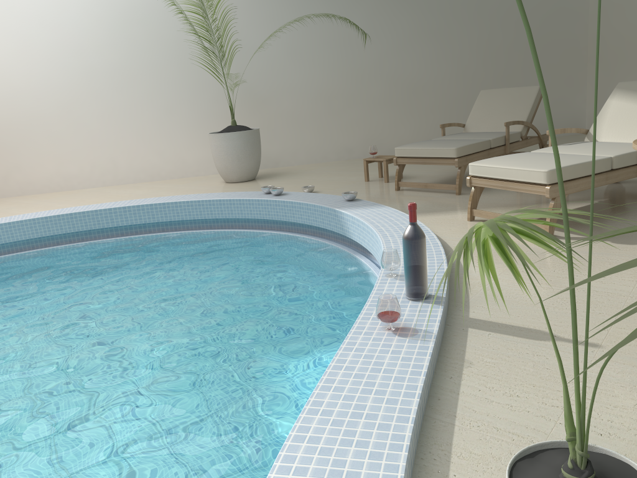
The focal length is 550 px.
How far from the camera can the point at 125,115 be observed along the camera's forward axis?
7741 millimetres

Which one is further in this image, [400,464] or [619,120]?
[619,120]

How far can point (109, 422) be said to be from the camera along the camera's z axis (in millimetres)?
2367

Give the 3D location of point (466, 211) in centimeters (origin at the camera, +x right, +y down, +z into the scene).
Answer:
(117, -21, 435)

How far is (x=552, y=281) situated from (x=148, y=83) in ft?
21.3

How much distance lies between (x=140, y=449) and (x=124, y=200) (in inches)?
169

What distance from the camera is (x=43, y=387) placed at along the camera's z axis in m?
2.73

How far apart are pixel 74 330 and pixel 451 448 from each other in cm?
263

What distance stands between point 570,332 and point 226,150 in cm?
532

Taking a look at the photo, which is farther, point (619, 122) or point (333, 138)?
point (333, 138)

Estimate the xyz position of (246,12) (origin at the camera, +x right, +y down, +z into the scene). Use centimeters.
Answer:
(-100, -312, 761)

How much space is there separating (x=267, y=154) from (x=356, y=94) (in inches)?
61.7

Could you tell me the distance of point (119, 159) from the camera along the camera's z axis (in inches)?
310

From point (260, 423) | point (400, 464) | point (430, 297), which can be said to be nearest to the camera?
point (400, 464)

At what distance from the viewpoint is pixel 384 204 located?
4.92 metres

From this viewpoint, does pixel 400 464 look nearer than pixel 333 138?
Yes

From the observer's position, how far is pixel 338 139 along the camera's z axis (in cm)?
818

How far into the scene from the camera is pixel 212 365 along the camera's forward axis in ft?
9.16

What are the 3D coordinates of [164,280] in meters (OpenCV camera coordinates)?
(-1.18, 0.32, 4.23)

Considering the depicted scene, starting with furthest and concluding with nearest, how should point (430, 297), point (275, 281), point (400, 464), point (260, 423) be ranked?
point (275, 281), point (430, 297), point (260, 423), point (400, 464)

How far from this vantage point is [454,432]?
5.43 feet

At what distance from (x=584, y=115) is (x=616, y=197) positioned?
15.9ft

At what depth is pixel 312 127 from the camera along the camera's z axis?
319 inches
